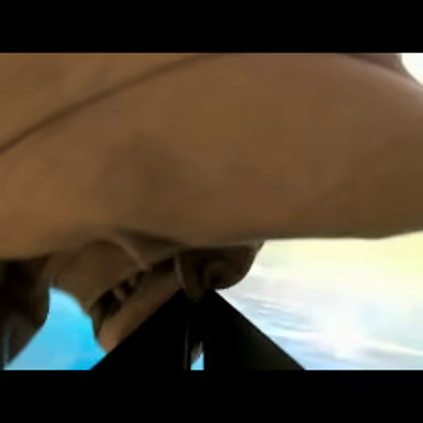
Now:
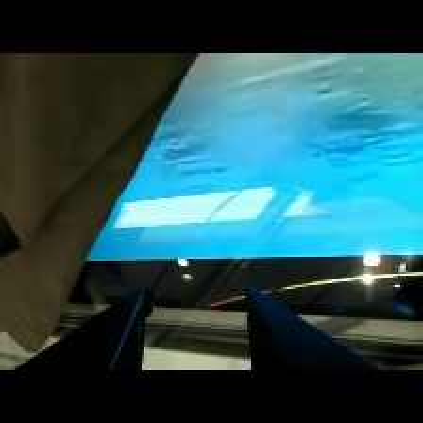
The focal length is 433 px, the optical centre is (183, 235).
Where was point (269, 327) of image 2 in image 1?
on the gripper
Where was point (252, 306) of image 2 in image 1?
on the gripper
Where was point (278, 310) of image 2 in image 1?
on the gripper
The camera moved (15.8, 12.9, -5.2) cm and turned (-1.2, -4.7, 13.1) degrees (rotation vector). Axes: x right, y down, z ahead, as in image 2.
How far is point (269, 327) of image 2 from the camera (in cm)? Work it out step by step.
In image 1: it moves with the camera, so can't triangulate
Depth by eye ≈ 12.8 cm
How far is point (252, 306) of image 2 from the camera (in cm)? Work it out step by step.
In image 1: it moves with the camera, so can't triangulate
Depth by eye ≈ 14.8 cm
